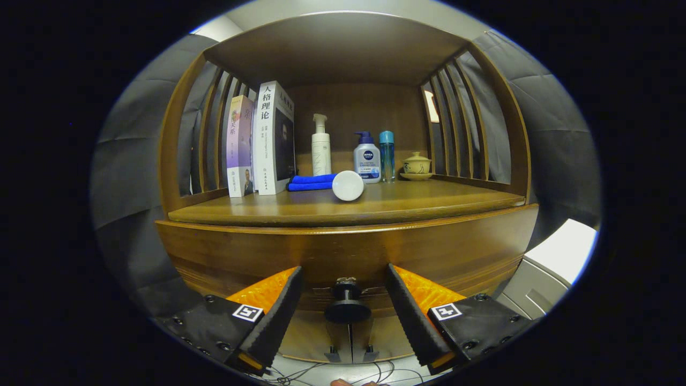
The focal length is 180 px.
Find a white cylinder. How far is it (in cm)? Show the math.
Pixel: (348, 185)
Edges: (332, 186), (364, 186)
Size in pixels = 364 - 332 = 32 px
Actual size ≈ 3.8 cm
Depth = focal length * actual size / size in pixels = 180 * 3.8 / 32 = 21.4 cm
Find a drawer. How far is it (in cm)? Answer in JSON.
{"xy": [343, 257], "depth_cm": 13.9}
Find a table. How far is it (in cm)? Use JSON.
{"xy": [407, 206], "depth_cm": 16.7}
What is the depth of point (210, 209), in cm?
18.2
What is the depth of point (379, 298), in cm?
14.6
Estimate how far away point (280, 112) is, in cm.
30.3
